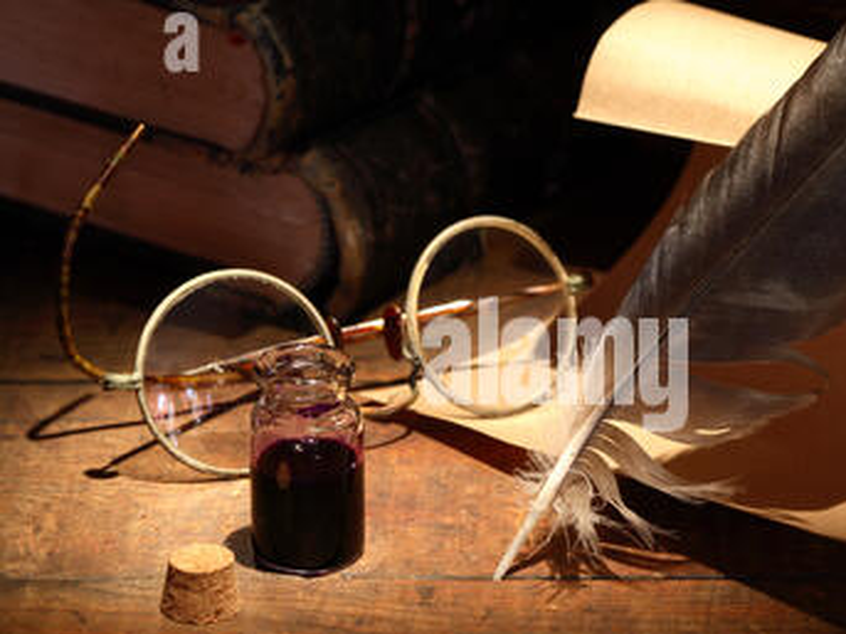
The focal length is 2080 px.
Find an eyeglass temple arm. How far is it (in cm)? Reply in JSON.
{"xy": [70, 262], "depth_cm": 52.6}
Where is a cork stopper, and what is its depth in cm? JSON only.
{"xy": [201, 585], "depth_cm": 44.1}
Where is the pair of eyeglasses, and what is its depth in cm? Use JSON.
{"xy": [393, 349], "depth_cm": 52.2}
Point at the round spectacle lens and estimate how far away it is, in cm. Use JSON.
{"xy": [215, 363], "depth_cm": 52.5}
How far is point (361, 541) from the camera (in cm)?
46.7
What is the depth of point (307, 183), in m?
0.552
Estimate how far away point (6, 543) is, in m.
0.465
